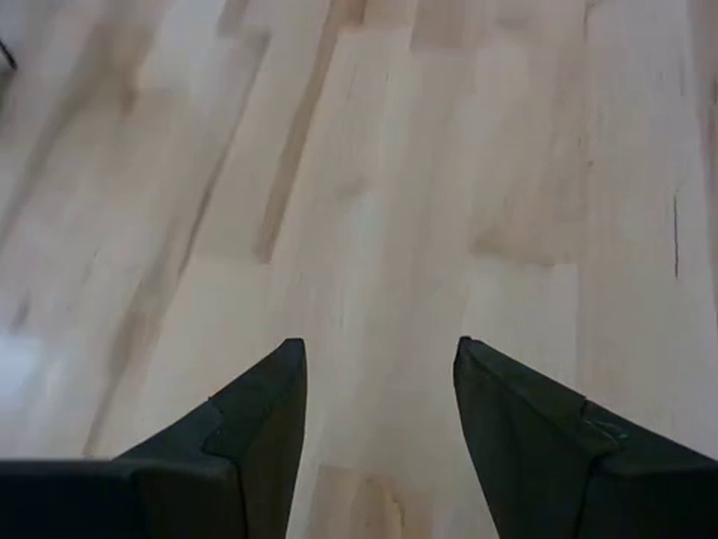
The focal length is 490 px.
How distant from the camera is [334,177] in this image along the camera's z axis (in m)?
0.239

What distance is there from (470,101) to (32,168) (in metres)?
0.260

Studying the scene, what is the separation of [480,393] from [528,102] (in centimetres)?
18.9

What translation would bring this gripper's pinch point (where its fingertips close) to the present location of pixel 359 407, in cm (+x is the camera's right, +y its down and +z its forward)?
(-0.5, 3.4, 7.8)

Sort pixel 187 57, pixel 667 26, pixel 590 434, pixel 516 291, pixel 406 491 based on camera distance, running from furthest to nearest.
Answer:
pixel 187 57 > pixel 667 26 > pixel 516 291 > pixel 406 491 > pixel 590 434

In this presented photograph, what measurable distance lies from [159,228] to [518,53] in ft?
0.673

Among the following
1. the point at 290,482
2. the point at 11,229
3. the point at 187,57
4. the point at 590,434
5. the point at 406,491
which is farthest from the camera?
the point at 187,57

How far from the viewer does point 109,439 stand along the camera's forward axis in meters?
0.201

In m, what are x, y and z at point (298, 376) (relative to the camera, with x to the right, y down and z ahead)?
(-0.011, 0.020, 0.089)

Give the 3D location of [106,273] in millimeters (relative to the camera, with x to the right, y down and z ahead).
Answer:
(-128, 2, 240)

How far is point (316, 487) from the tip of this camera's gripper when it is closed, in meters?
0.093

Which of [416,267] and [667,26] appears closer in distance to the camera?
[416,267]

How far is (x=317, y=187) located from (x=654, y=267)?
148mm

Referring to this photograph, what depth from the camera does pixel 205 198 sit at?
0.818 ft

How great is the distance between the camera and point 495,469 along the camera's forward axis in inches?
3.33

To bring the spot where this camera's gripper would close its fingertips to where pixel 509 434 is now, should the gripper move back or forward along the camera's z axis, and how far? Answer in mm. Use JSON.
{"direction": "back", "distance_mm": 30}

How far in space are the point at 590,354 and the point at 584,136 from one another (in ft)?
0.331

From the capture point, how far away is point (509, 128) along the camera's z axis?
23.2 cm

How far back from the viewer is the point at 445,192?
223mm

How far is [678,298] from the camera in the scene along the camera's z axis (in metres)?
0.184

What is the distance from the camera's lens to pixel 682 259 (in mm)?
190

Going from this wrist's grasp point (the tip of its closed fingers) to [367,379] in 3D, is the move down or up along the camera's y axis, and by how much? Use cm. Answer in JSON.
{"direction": "down", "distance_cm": 2.3}

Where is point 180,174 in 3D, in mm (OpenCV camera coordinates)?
(-98, -52, 260)

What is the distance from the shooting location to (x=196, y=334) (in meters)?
0.215

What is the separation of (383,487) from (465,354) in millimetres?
95

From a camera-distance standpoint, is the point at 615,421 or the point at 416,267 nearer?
the point at 615,421

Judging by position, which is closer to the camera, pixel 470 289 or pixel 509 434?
pixel 509 434
